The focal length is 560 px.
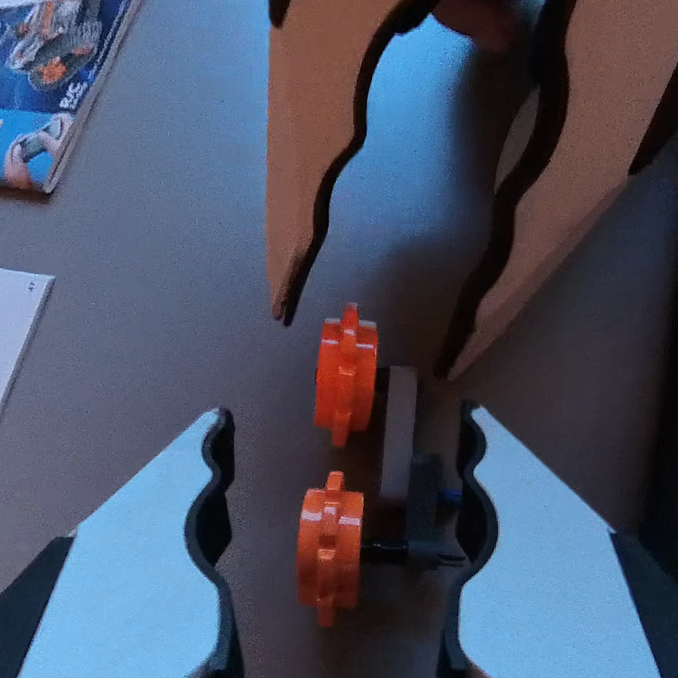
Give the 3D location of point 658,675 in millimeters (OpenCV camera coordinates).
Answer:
(40, 41, 61)

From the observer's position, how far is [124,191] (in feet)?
0.836

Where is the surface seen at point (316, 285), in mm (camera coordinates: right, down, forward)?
(-7, -16, 201)

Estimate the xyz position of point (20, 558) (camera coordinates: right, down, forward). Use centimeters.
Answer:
(-11.8, 8.2, 19.7)

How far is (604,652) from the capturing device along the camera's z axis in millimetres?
64

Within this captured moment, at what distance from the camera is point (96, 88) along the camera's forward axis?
28.6 centimetres

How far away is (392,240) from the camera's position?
0.198m

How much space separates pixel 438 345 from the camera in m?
0.175

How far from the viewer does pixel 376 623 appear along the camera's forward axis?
0.476ft

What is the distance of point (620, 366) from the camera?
15.4 cm

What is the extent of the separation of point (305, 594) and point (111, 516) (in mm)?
56

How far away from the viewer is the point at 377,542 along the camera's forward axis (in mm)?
137

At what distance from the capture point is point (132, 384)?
0.694ft
